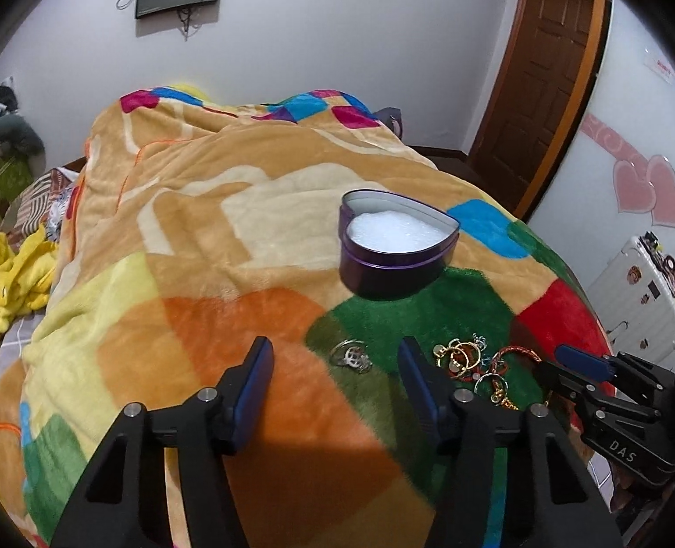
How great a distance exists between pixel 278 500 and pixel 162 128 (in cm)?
58.6

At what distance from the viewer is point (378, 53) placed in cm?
115.3

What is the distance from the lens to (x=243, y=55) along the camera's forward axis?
0.938m

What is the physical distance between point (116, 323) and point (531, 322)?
0.941 ft

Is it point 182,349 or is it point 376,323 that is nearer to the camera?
point 182,349

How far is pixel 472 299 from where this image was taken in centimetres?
18.6

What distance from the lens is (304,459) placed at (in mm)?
93

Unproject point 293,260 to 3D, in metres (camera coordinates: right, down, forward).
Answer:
(-0.033, -0.010, 0.202)

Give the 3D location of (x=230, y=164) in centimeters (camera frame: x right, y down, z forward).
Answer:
(-11.9, -12.3, 26.7)

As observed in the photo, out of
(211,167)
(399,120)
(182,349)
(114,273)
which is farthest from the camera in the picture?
(399,120)

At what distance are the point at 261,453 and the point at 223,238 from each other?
168 millimetres

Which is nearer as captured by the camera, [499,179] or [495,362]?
[495,362]

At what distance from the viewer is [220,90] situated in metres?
1.036

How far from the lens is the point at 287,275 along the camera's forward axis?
0.613 ft

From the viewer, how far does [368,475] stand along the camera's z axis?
9.6 centimetres

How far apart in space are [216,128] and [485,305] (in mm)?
534

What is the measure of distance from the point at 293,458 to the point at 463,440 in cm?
7.0

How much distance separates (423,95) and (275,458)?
1983 millimetres

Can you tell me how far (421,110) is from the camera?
5.132ft

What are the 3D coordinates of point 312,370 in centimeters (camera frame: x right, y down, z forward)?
(-1.2, 4.8, 12.8)

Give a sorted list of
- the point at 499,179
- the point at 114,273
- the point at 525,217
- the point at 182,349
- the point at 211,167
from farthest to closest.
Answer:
the point at 499,179, the point at 525,217, the point at 211,167, the point at 114,273, the point at 182,349

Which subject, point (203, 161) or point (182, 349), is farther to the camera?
point (203, 161)

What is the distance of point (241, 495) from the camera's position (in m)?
0.073
